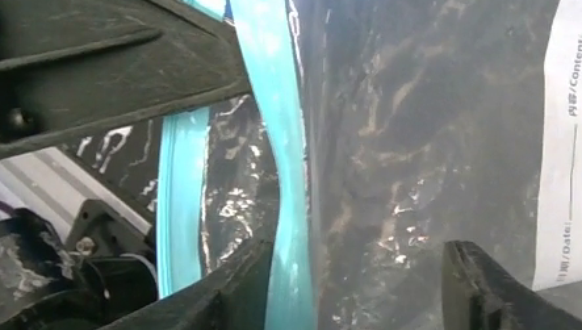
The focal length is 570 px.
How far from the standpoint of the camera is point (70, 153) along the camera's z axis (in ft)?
1.782

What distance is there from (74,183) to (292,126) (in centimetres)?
46.4

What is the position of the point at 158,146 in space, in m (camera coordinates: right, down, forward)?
(-0.102, -0.014, 0.479)

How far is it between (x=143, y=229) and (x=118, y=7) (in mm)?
327

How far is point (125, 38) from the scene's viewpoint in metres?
0.174

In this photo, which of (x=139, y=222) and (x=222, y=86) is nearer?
(x=222, y=86)

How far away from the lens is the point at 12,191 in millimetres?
578

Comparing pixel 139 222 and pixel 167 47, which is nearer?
pixel 167 47

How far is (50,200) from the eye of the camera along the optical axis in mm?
546

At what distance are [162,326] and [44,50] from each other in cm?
11.0

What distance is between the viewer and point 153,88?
0.178 metres

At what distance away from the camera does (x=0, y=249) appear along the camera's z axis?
358mm

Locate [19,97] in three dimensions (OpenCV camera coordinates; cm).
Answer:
(-7.5, -1.9, 17.6)

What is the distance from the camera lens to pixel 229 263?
13.5cm

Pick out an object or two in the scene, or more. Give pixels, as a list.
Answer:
- teal strip [271,116]
- bag [438,62]

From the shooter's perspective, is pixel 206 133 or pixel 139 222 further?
pixel 139 222

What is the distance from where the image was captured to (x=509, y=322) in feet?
0.276
